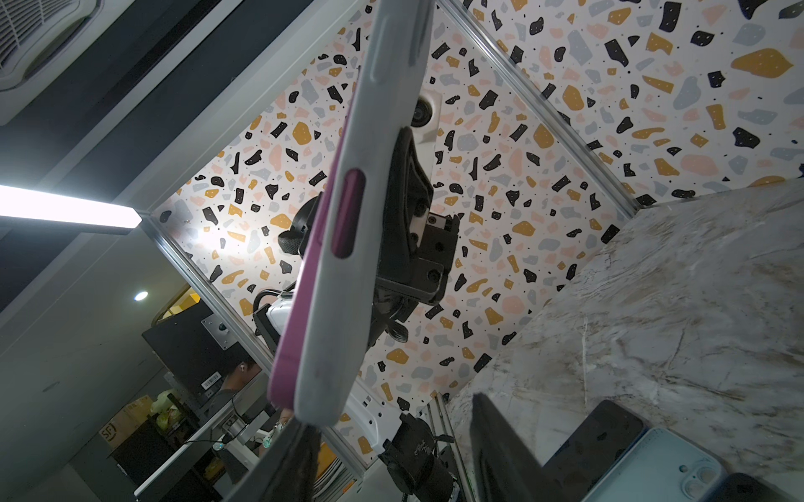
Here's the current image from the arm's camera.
Q: Do we move right or left to line up with the phone case near (609,431)?
A: right
Q: How far is the phone case near (609,431) in front of your fingers, counting only the direction they point?
A: 16.1 cm
Q: From the end effector's own viewpoint, up or down to point at the phone case near (609,431)?
A: down
